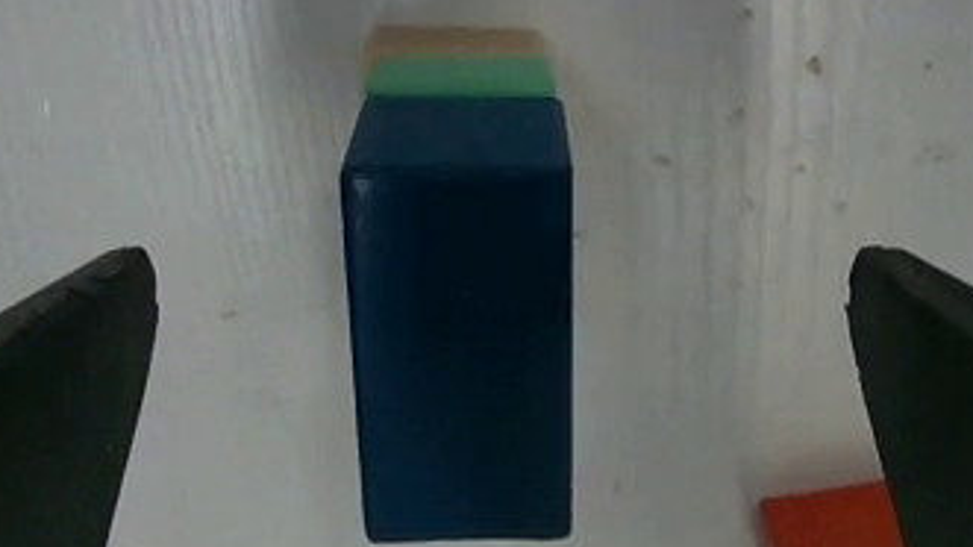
In this frame rotated by 180 degrees, is the red block seen at 836,539 to the right or left of the green block seen at 462,77? Answer: left
If rows were numbered upward starting from the bottom edge, which of the blue block seen at 462,319 or the green block seen at 462,77 would be in a higher-numbered row? Answer: the green block
In a copy of this image mirrored top-to-bottom, is the blue block seen at 462,319 to the left or right of the red block seen at 836,539? Answer: left
For the red block seen at 836,539 and the blue block seen at 462,319 to be equally far from the camera by moving only the red block seen at 836,539, should the red block seen at 836,539 go away from the camera or toward the camera? Answer: toward the camera
Scrolling through this picture from its upper end, which of the green block seen at 462,77 or the red block seen at 836,539 do you come across first? Answer: the green block
